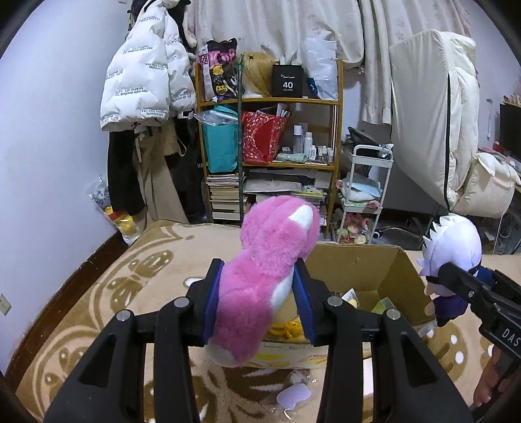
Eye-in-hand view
[request] To put the cardboard box at (378, 272) where the pink plush is, should it go right or left in the photo?
[reply] Left
[request] Is the pink plush narrow enough for the jaws at an opening of 83 mm? Reply YES or NO.
[reply] YES
[request] Would a robot that picked up the cardboard box at (378, 272) and carried it to the pink plush need to move it farther from the camera or closer to the camera?
[reply] Closer
